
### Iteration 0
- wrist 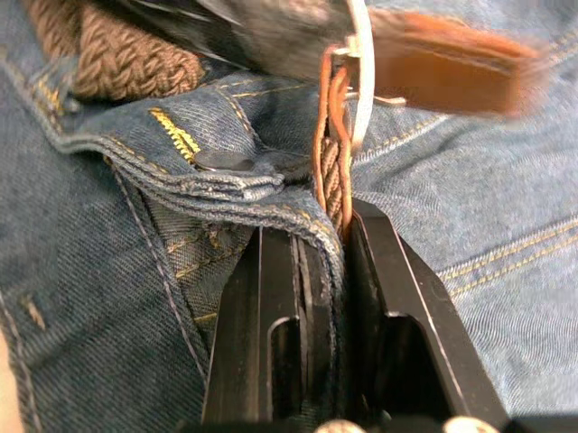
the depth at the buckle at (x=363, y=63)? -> approx. 81 mm
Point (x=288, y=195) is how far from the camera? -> approx. 78 mm
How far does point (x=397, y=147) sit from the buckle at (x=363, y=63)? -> approx. 53 mm

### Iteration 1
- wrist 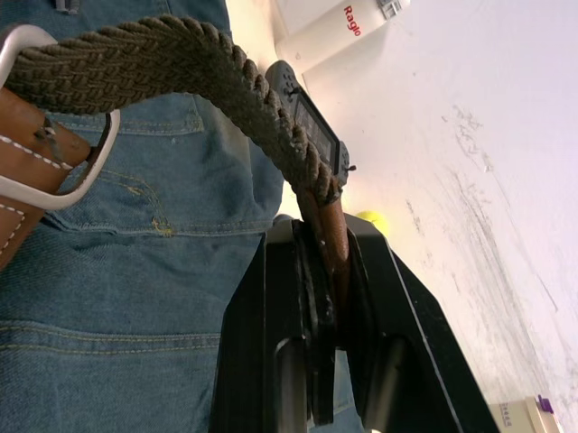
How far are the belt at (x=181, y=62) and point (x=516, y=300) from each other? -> approx. 595 mm
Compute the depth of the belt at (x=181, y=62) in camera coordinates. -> approx. 86 mm
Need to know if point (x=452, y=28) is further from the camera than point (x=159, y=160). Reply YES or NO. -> YES

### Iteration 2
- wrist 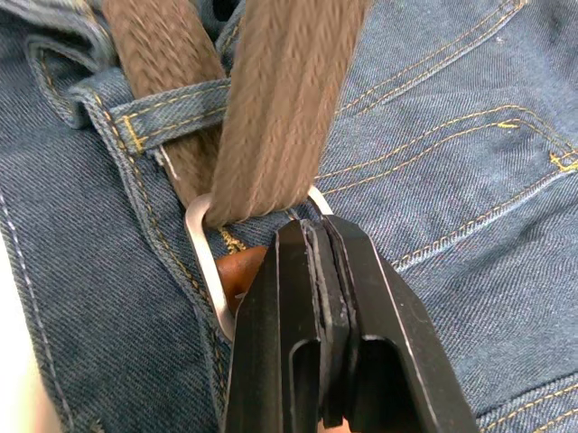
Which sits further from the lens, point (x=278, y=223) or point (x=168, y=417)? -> point (x=278, y=223)
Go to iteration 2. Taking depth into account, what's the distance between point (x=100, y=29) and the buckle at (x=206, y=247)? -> approx. 73 mm
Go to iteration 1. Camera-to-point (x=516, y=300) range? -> approx. 524 mm
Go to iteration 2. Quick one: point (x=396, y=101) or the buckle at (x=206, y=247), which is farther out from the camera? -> point (x=396, y=101)
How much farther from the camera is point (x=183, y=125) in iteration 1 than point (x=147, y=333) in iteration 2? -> 208 mm
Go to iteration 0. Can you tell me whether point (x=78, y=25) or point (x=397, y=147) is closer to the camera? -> point (x=78, y=25)
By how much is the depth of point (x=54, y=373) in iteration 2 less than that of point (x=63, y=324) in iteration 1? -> 90 mm
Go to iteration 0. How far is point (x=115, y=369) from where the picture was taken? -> approx. 82 mm
